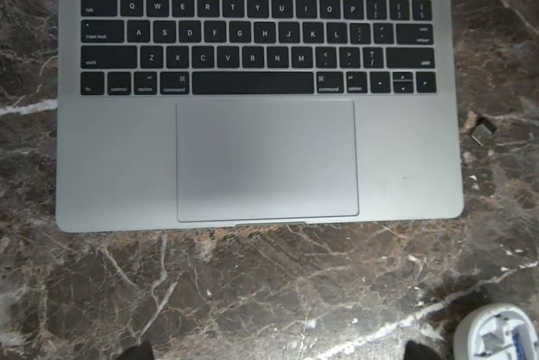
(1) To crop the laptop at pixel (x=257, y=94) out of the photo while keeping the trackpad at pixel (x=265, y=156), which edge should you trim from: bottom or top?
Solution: Top
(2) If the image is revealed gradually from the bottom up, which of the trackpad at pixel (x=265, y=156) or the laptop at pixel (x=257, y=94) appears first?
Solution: The trackpad
